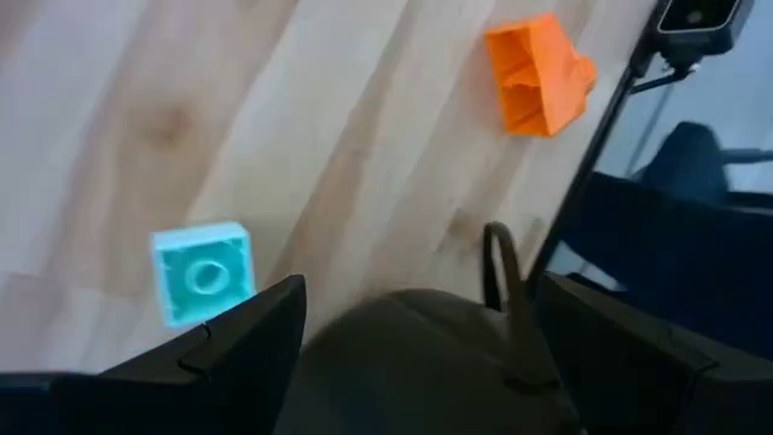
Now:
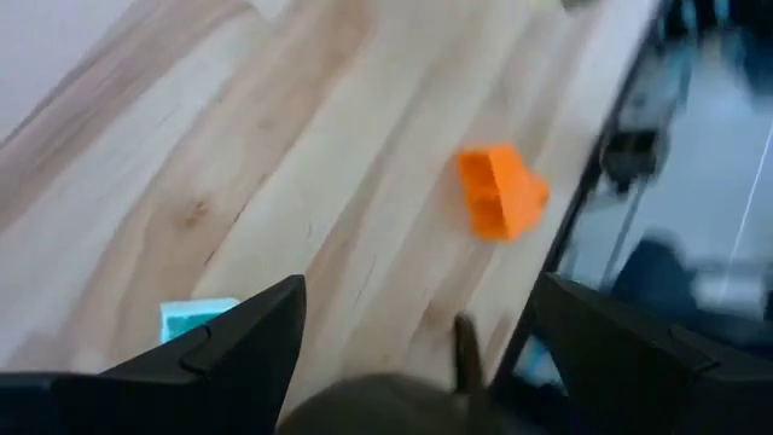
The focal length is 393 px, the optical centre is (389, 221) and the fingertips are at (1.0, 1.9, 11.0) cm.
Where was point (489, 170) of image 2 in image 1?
[526, 51]
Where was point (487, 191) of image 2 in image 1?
[522, 78]
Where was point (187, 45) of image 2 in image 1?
out of view
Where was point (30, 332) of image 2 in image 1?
[11, 274]
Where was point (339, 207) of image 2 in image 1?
[348, 108]
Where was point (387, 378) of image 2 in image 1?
[414, 300]
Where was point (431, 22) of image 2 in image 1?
out of view
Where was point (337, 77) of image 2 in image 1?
out of view
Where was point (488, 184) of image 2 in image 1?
[524, 69]
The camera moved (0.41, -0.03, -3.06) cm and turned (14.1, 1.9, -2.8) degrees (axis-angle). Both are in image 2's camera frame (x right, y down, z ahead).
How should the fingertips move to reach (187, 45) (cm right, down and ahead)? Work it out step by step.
Match in image 1: out of view, so can't triangulate
Estimated depth ≈ 17.3 cm
Right of the camera = (x - centre x) · depth / focal length = (187 - 389) · 17.3 / 393 = -8.9 cm
Down from the camera = (y - centre y) · depth / focal length = (45 - 221) · 17.3 / 393 = -7.7 cm
From the fingertips = (right, down, depth) - fingertips = (-8.9, -7.7, 17.3) - (1.0, 1.9, 11.0) = (-9.9, -9.6, 6.3) cm
Between the fingers? no
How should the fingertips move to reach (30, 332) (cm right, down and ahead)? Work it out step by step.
Match in image 1: (11, 274)
Lens distortion: small
Without the rotation = (11, 274) rotated by (-14.1, -1.9, 2.8) degrees = (-45, 360)
Parallax in x = -45 - 30 = -75 px
Pixels from centre = -45 - 389 = -434 px
Depth = (focal length · move right - pixels from centre · move ahead) / parallax = (393 · 0.41 - (-434) · (-3.06)) / (-75) = (161.13 - 1328.04) / (-75) = -1166.91 / (-75) = 15.6 cm
Right of the camera ≈ -14.5 cm
Down from the camera ≈ 4.5 cm
From the fingertips = (right, down, depth) - fingertips = (-14.5, 4.5, 15.6) - (1.0, 1.9, 11.0) = (-15.5, 2.6, 4.6) cm
Between the fingers? no
